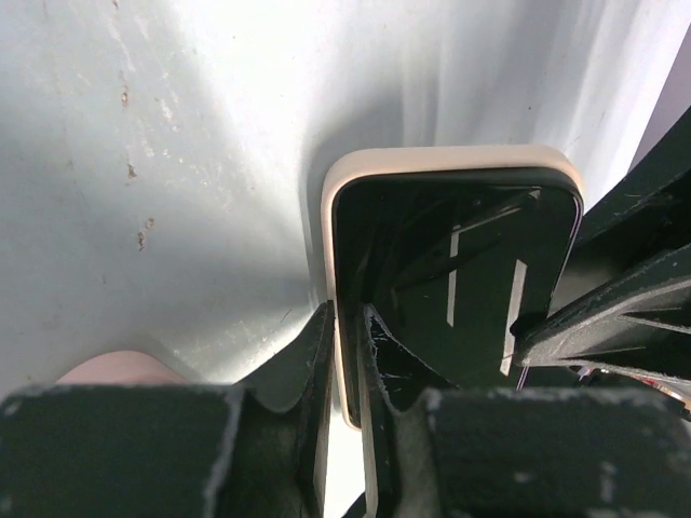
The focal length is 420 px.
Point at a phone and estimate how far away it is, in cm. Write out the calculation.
Location: (449, 237)
Edge pixels: (327, 290), (560, 273)
Span in pixels = √((560 - 327)² + (290 - 273)²) = 234 px
Real span ≈ 7.8 cm
Distance from the camera = focal length · real span / span in pixels = 420 · 7.8 / 234 = 14.0 cm
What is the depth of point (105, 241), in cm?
8.8
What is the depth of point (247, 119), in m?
0.100
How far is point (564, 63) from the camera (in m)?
0.216
